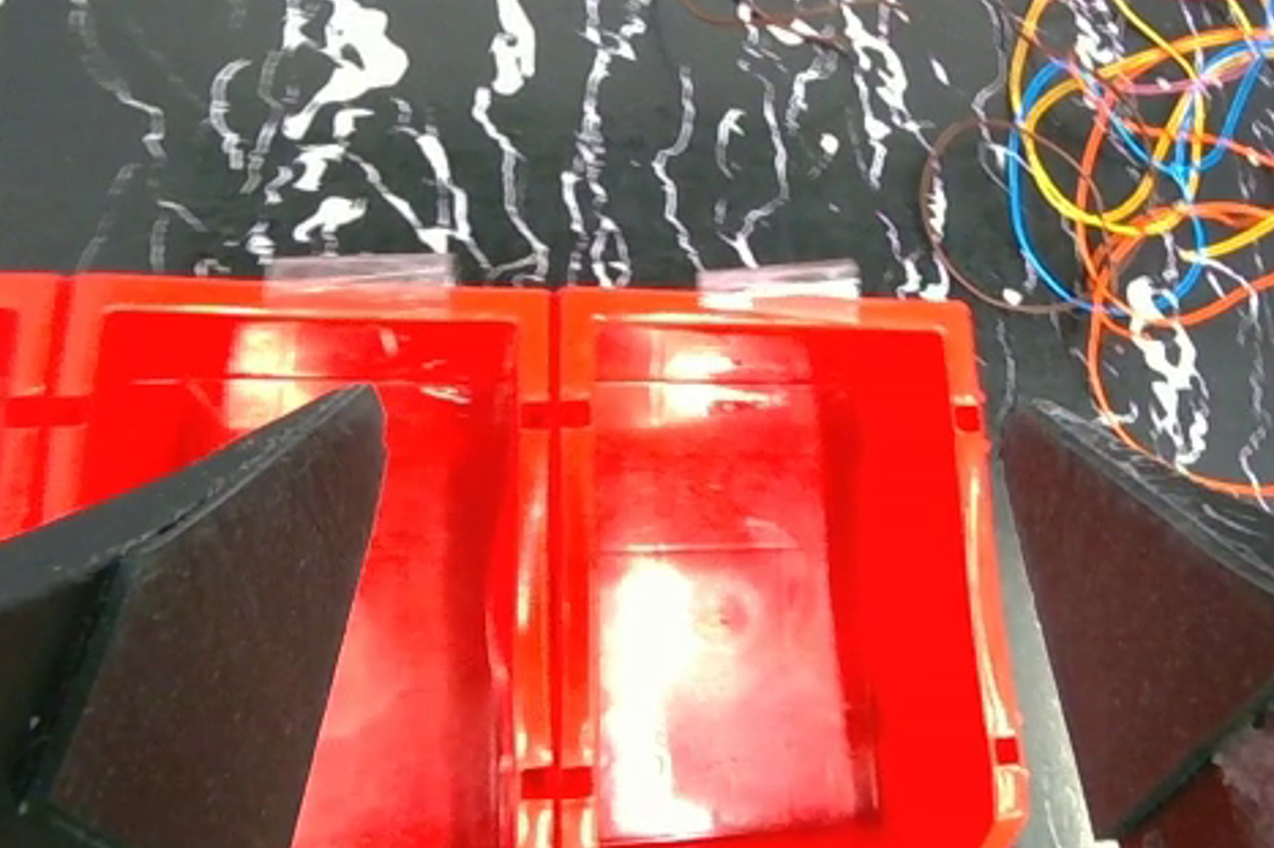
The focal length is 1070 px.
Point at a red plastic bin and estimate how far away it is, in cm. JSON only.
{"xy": [792, 713], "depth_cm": 34.1}
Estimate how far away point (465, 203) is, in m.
0.37
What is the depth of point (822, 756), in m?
0.34
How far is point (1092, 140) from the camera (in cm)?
43.2
